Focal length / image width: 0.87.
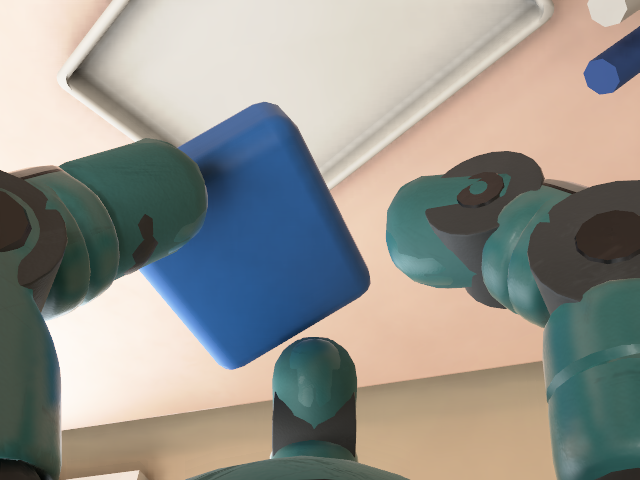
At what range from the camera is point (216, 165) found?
0.123 m

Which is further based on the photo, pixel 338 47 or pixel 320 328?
pixel 320 328

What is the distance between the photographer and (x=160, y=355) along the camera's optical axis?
2.242 feet

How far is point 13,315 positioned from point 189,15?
0.389m

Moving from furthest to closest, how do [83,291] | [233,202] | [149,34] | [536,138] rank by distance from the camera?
[536,138] > [149,34] > [233,202] > [83,291]

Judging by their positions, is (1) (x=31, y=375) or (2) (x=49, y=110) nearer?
(1) (x=31, y=375)

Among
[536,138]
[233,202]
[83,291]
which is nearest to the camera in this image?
[83,291]

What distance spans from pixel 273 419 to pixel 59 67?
0.403 metres

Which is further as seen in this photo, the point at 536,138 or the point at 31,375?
the point at 536,138

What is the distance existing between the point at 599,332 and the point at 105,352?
2.269 ft

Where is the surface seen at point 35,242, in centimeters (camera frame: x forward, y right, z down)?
(7.6, -3.9, 0.0)

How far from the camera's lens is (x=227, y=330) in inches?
5.70

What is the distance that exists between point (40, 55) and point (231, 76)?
14.9 cm

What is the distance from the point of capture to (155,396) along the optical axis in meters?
0.741

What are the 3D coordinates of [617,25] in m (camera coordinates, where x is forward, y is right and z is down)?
(0.420, 0.224, -0.162)

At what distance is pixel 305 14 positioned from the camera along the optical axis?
0.409m

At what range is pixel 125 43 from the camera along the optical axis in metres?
0.423

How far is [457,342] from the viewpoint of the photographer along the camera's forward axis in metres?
0.666

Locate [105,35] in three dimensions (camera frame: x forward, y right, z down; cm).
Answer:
(41.8, -16.1, -15.3)

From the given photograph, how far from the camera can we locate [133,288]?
0.606 metres

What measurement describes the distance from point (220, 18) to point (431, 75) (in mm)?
167

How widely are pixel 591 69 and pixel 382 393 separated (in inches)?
22.91

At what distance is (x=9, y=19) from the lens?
0.418m
